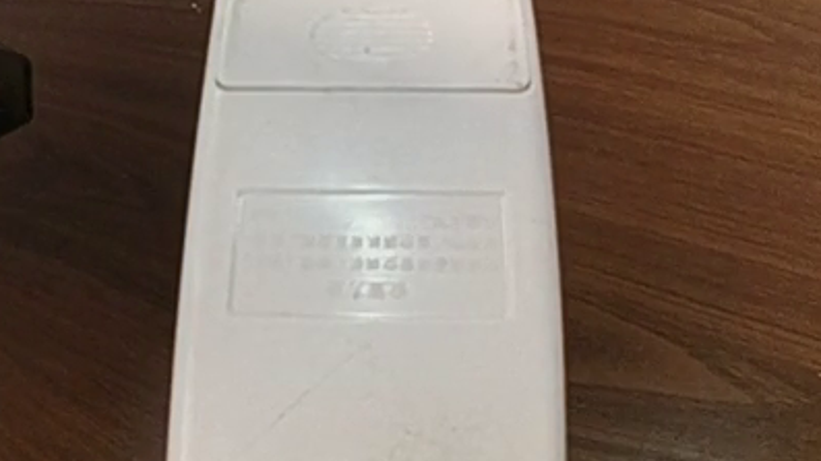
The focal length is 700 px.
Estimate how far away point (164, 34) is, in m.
0.418
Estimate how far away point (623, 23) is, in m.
0.327
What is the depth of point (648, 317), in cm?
22.8
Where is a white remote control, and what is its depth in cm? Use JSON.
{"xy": [367, 453], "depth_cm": 8.2}
